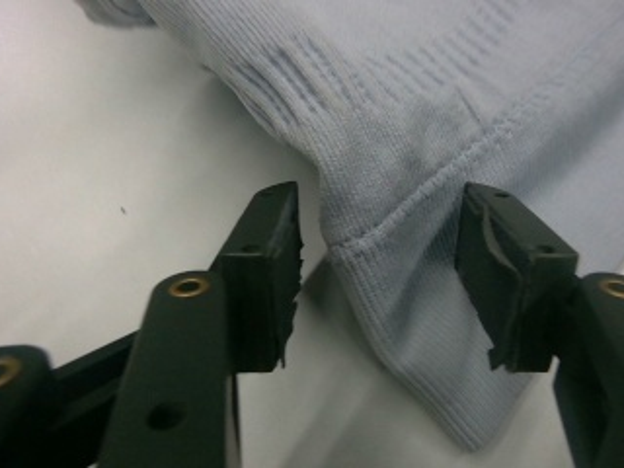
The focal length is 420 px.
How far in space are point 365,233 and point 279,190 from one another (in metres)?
0.022

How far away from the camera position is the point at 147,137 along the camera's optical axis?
13.9 cm

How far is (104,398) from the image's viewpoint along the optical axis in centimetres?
6.4

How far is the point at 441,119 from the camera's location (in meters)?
0.115

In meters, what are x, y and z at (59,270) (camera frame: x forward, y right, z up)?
(0.119, -0.067, -0.010)

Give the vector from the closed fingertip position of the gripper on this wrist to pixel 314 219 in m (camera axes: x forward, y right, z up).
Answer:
(0.006, -0.014, -0.001)

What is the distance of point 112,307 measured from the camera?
11.3cm

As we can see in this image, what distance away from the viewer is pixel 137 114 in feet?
0.470

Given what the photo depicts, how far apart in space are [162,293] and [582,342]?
6.9 cm

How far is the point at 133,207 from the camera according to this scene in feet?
0.417

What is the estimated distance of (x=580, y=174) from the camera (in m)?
0.120

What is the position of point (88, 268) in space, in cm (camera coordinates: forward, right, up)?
(11.9, -5.9, -0.9)

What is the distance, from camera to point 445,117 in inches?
4.54

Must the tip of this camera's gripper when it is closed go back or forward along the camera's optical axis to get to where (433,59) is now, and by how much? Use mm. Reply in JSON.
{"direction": "forward", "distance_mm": 23}

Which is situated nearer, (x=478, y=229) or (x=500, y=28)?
(x=478, y=229)

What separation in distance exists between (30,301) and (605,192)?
0.527ft

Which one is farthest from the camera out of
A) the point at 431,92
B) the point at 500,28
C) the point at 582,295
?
the point at 500,28

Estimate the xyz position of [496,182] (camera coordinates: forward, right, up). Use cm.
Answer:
(10.9, 5.0, 1.4)

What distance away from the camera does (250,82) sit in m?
0.106

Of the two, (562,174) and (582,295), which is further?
(562,174)

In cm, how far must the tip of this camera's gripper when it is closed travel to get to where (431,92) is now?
4.3

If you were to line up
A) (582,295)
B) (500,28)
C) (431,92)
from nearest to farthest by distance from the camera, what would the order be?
(582,295) → (431,92) → (500,28)

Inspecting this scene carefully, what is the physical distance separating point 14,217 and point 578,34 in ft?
0.639

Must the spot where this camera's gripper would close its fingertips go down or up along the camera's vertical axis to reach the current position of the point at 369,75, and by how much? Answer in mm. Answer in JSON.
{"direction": "up", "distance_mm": 38}

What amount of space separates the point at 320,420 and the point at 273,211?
5.0 centimetres

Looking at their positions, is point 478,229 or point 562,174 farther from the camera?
point 562,174

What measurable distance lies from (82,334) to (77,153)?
5.8 cm
